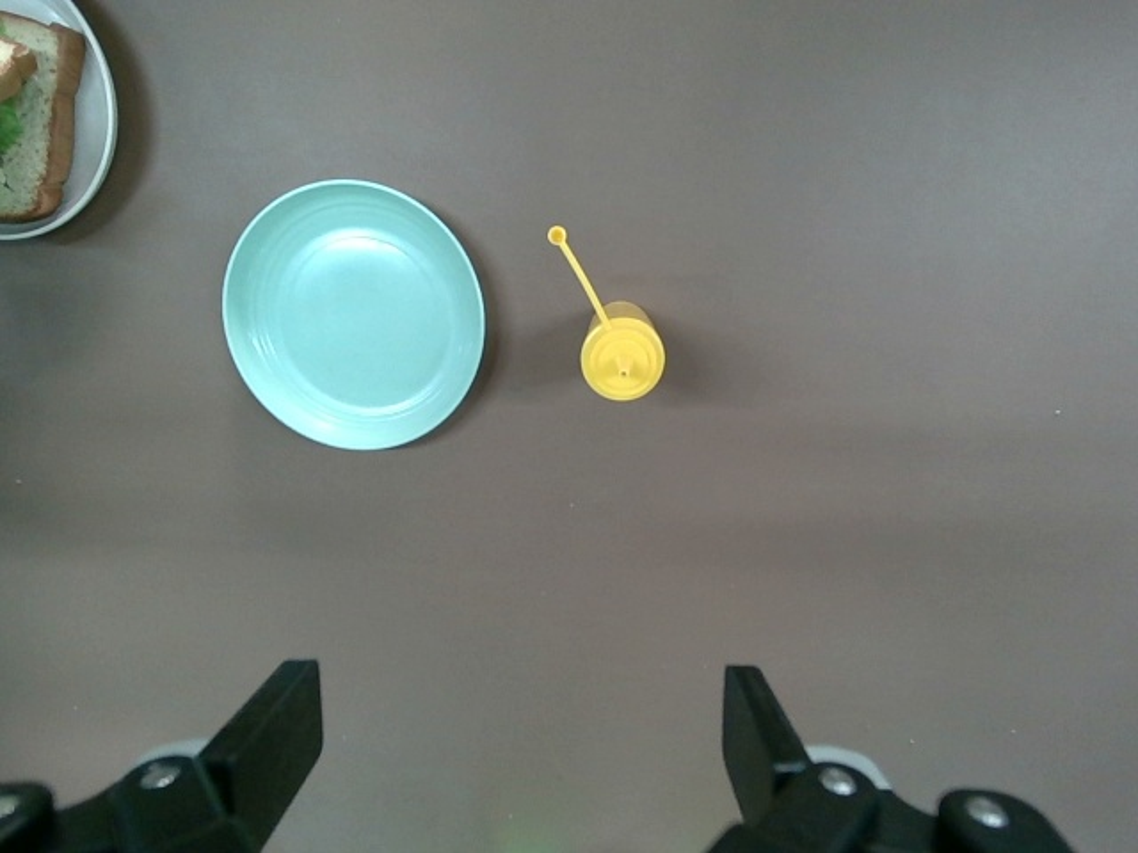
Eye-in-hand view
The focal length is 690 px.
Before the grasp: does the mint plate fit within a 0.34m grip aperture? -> Yes.
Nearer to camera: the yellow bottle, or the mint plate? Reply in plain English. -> Comparing the yellow bottle and the mint plate, the smaller distance from the camera belongs to the yellow bottle.
